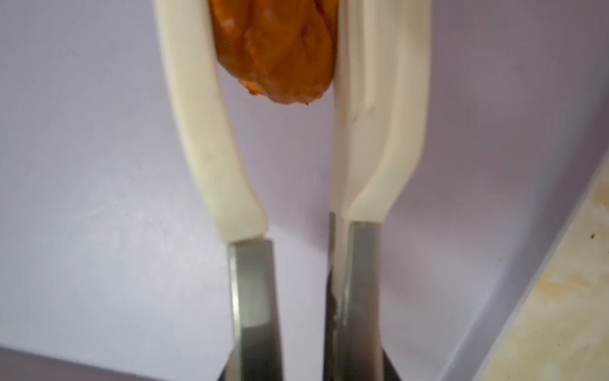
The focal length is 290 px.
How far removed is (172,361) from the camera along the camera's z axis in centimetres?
14.3

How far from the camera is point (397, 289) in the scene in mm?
143

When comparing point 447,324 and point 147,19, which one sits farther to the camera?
point 447,324

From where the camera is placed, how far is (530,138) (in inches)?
4.91

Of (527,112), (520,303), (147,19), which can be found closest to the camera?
(147,19)

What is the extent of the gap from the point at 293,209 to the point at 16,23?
0.114 metres

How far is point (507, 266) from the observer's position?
0.472 ft

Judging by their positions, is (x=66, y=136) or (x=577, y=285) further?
(x=577, y=285)

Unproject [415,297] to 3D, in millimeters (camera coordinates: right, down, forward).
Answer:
(54, 48, 145)

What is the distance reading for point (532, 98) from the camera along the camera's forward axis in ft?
0.391

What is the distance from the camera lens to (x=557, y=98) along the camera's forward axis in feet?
0.394

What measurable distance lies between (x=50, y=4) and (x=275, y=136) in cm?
8.5

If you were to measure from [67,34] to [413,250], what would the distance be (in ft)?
0.517

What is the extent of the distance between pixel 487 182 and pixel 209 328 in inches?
5.54

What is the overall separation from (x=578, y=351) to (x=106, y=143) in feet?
0.858

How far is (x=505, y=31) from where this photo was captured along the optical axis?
11.0cm

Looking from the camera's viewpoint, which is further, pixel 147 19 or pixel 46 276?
pixel 46 276

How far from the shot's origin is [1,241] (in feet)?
0.385

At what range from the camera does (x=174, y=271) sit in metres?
0.128

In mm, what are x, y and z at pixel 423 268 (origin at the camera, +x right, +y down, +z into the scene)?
(56, 34, 140)

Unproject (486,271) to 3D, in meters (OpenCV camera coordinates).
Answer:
(0.089, 0.036, 0.144)

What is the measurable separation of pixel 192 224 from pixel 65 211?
4.9 cm

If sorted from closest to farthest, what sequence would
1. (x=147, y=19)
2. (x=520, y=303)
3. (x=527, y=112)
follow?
(x=147, y=19) < (x=527, y=112) < (x=520, y=303)
